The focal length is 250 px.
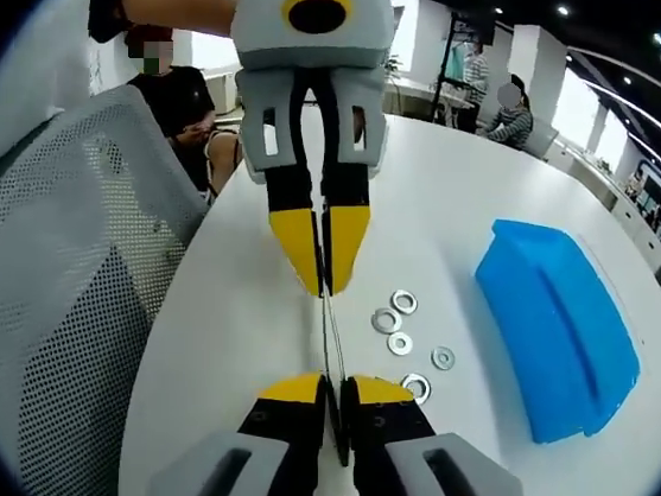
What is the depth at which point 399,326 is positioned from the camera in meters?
0.150

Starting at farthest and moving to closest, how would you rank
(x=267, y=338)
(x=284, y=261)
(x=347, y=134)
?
(x=284, y=261) → (x=267, y=338) → (x=347, y=134)

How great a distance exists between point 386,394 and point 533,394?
11.6cm

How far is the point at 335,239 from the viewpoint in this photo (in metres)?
0.122

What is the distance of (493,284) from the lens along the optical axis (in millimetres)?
161

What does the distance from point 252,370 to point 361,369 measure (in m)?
0.061

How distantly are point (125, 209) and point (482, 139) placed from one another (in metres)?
0.796

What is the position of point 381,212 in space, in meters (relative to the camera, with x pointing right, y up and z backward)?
(0.050, 0.035, -0.241)

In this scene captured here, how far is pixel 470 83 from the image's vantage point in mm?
1374

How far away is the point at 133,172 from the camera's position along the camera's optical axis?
0.525 ft

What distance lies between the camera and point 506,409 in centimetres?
10.4

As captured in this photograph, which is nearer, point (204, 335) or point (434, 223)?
point (204, 335)

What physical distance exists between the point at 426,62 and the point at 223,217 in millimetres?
4422

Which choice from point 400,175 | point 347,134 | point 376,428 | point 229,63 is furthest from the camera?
point 229,63

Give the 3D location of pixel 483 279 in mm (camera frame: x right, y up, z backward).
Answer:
(123, -24, -174)

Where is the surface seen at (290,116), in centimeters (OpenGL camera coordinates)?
(-2.1, 6.6, -11.3)

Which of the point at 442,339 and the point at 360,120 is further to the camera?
the point at 442,339

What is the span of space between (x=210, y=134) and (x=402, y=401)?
0.914 metres

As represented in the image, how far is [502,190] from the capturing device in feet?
1.090

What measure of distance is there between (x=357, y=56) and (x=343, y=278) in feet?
0.380

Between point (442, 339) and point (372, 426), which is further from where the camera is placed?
point (442, 339)

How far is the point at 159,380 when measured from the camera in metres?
0.106

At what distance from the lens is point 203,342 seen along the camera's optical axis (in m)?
0.130
